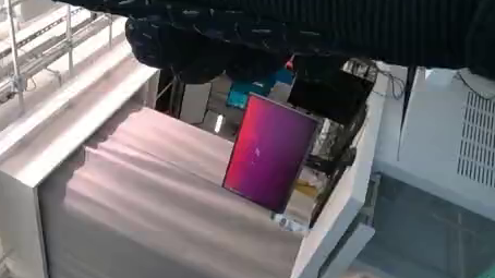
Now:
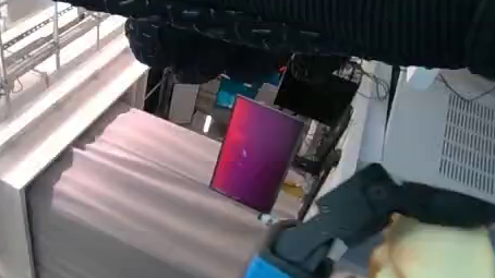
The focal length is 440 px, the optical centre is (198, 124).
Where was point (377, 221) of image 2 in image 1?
moved
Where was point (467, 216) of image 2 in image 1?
moved
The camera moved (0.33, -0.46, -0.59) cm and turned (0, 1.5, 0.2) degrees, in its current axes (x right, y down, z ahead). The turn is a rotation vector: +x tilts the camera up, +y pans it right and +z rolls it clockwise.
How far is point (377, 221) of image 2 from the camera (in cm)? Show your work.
Match in image 1: it moved, so can't triangulate
Depth by eye ≈ 21.9 cm
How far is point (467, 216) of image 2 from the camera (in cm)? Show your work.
Match in image 1: it moved, so can't triangulate
Depth by eye ≈ 20.2 cm
